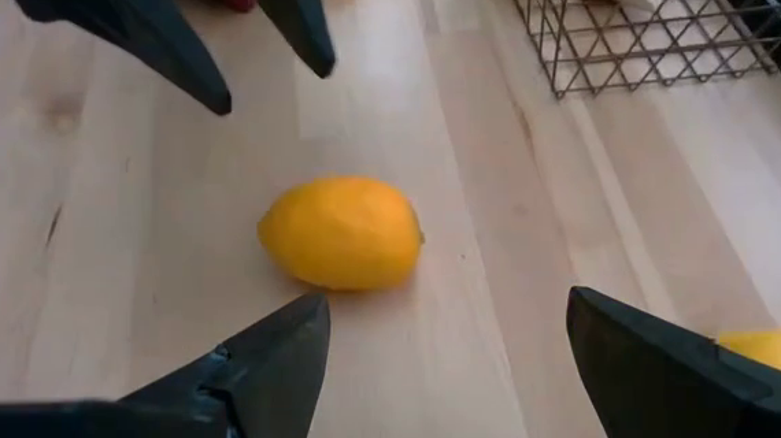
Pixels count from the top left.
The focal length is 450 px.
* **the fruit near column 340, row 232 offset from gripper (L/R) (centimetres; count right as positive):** -3.7
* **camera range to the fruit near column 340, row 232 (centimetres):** 19.7
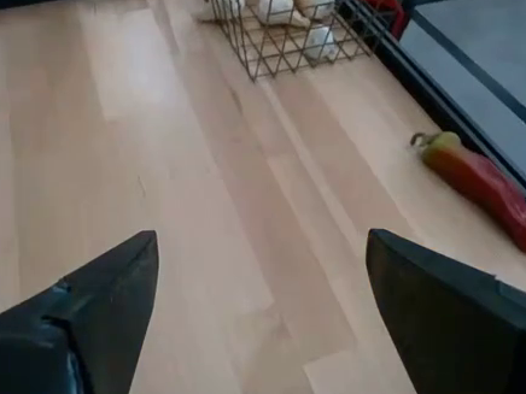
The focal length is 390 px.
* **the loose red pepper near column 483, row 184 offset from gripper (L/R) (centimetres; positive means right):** 21.7
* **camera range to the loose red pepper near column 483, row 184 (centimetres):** 34.1
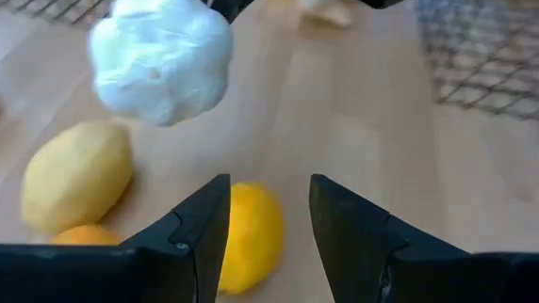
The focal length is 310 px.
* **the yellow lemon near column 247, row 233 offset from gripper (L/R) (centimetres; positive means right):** -0.6
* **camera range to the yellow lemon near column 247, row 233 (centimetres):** 16.7
